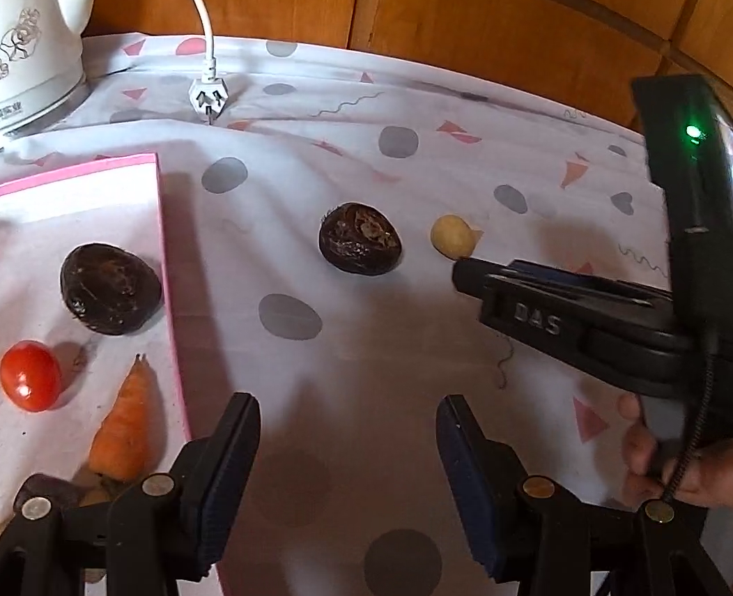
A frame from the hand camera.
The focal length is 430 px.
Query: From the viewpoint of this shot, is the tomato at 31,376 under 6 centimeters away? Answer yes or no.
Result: No.
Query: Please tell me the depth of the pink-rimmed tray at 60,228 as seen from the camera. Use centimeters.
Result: Close to 20.5 centimeters.
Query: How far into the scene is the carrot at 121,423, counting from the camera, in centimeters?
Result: 13.3 centimeters.
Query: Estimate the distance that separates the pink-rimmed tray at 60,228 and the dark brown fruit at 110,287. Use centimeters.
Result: Somewhere around 9.5 centimeters.
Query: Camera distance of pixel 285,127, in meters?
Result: 0.299 meters, roughly.
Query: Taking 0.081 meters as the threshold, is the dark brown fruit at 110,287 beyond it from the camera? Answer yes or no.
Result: Yes.
